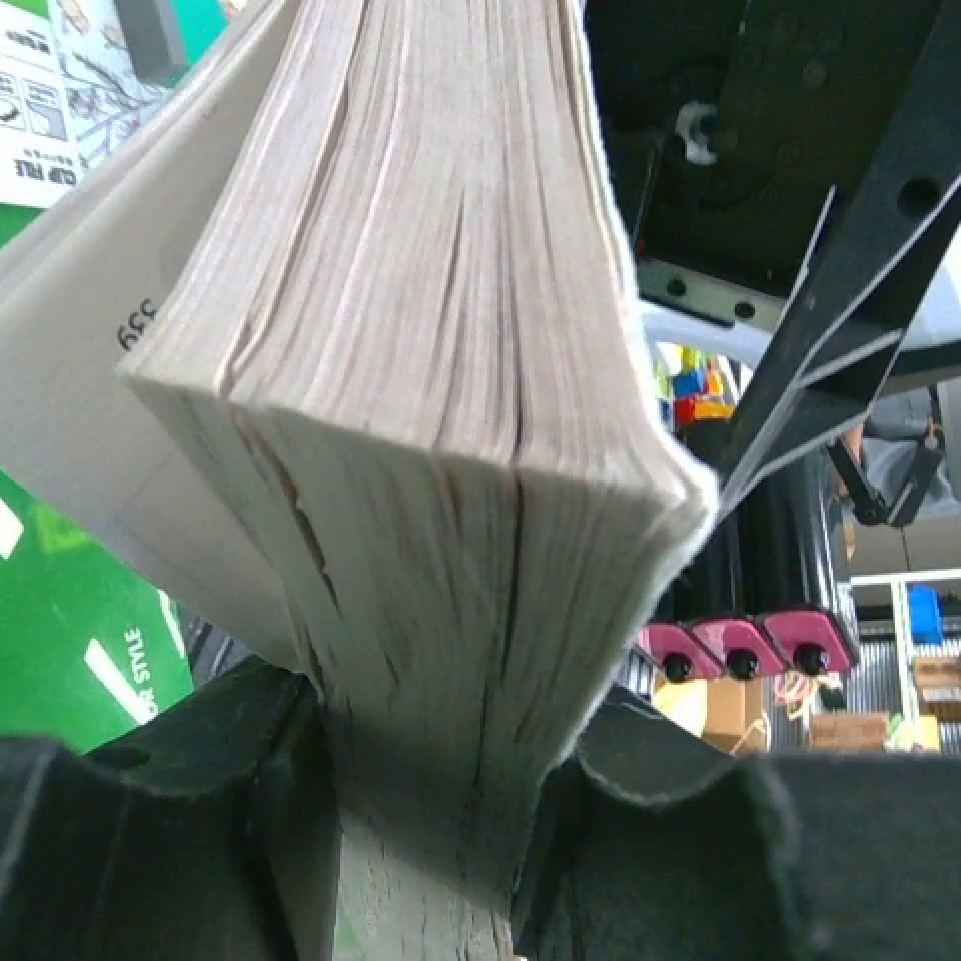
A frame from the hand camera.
<question>distance from fingertips to the book at pixel x=369, y=455? Report lengths in centimetres. Just the number.</question>
<answer>8.2</answer>
